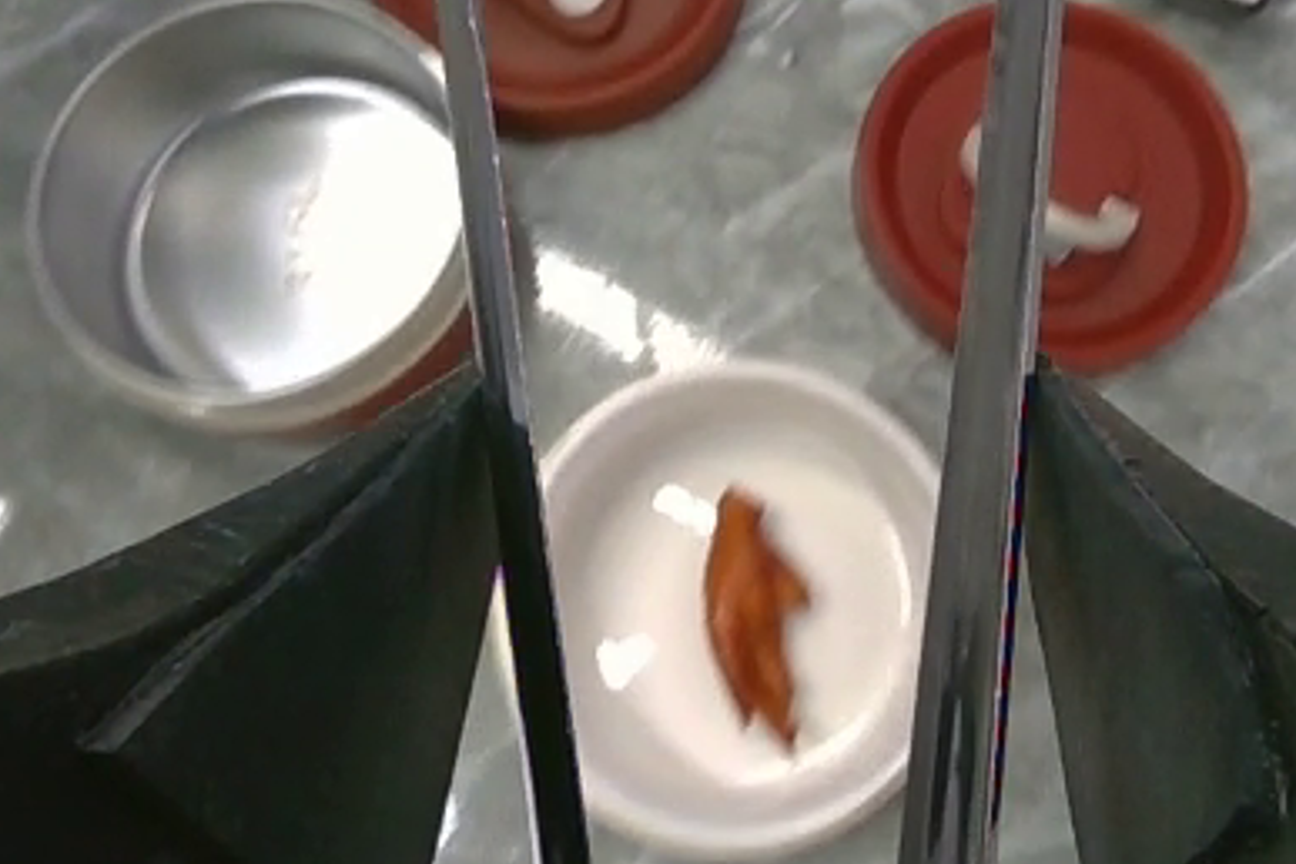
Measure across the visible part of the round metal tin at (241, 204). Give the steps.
Actual size ≈ 11.6 cm
Opposite edges: (215, 0), (270, 432)
Apparent size = √((270 − 215)² + (432 − 0)²) = 435 px
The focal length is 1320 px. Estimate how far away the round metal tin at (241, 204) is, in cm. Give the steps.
Distance from the camera = focal length × actual size ÷ apparent size = 1320 × 11.6 ÷ 435 = 35.2 cm
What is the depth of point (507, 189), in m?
0.392
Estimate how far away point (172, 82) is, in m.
0.359
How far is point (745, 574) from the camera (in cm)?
33.0
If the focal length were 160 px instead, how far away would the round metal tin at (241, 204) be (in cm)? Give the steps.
Distance from the camera = focal length × actual size ÷ apparent size = 160 × 11.6 ÷ 435 = 4.3 cm
